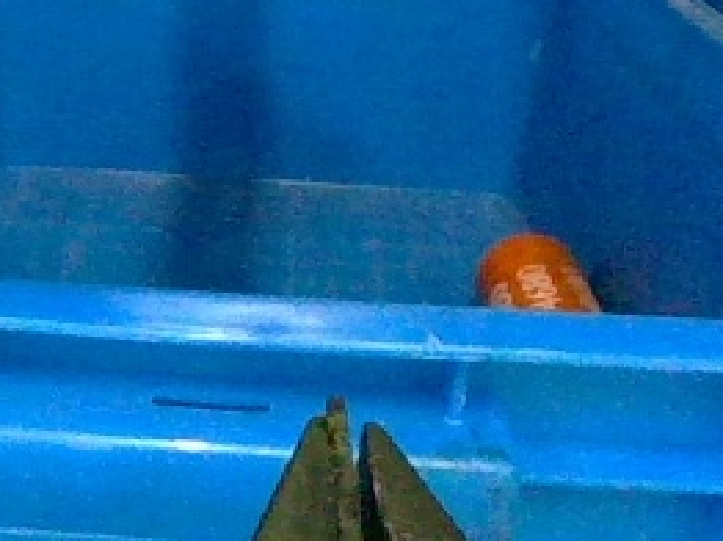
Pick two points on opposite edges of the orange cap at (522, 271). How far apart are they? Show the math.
Real size ≈ 4.3 cm
Edges: (478, 269), (583, 274)
Size in the image = √((583 − 478)² + (274 − 269)²) = 105 px
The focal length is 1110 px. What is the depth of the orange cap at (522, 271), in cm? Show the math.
Distance = focal length × real size / size in the image = 1110 × 4.3 / 105 = 45.5 cm
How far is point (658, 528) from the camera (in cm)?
20.3
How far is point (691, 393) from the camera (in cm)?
18.7
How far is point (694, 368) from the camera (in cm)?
17.5
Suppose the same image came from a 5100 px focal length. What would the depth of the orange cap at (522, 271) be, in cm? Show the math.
Distance = focal length × real size / size in the image = 5100 × 4.3 / 105 = 208.9 cm
